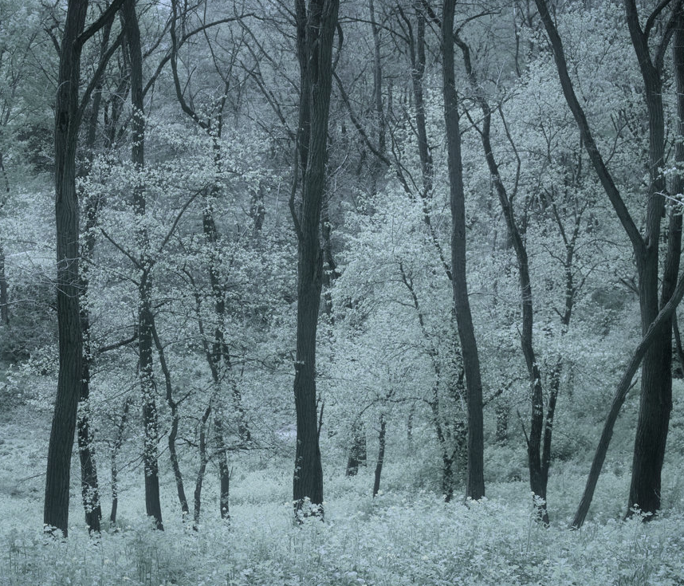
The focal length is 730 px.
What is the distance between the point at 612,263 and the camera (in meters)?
18.5

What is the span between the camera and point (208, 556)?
21.5ft

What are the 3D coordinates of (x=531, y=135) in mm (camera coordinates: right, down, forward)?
(4637, -3845, 17854)

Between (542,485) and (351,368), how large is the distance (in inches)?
199

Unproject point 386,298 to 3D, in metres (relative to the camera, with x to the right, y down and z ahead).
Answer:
(1.06, 0.13, 17.51)

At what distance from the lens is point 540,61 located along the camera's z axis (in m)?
18.7

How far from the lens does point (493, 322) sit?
16.8 metres

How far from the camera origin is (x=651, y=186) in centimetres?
1295

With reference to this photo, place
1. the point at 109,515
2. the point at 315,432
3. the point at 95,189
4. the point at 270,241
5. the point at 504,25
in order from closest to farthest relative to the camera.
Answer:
the point at 315,432 → the point at 95,189 → the point at 270,241 → the point at 109,515 → the point at 504,25

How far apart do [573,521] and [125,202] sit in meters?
10.4

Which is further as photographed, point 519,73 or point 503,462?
point 519,73

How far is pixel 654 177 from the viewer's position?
12589mm

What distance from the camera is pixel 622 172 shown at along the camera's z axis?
20.2 meters

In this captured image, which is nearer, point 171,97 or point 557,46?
point 557,46

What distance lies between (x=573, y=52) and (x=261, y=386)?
1077 centimetres

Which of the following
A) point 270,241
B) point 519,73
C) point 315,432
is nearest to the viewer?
point 315,432

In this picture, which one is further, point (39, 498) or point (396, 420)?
point (39, 498)

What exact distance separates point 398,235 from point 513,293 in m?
3.57

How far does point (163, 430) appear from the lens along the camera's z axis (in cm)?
1410

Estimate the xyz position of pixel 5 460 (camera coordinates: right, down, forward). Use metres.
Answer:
(-10.87, 5.42, 23.58)

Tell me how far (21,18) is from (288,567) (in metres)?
26.3

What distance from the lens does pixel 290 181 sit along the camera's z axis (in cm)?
1841

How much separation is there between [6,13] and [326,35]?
20397 millimetres
